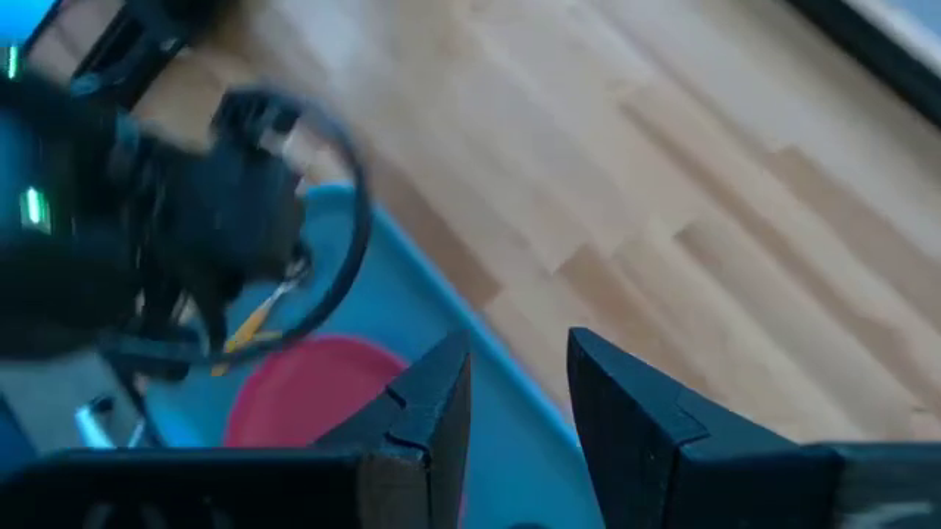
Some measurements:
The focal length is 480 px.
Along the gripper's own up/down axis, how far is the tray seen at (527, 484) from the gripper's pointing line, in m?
Estimate: 0.277 meters down.
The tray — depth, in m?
That's 0.426 meters.
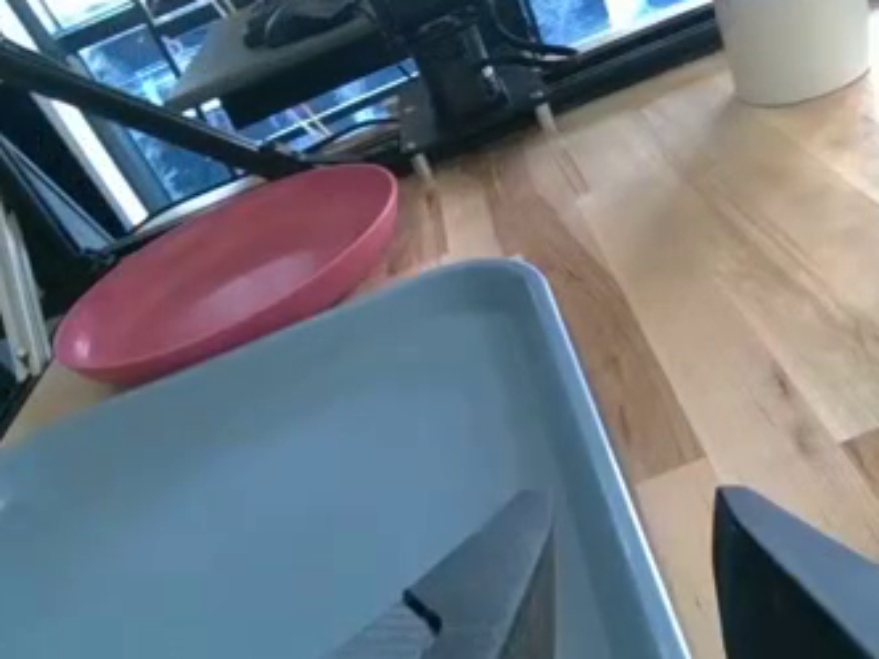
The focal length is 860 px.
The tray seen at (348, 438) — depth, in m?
That's 0.417 meters.
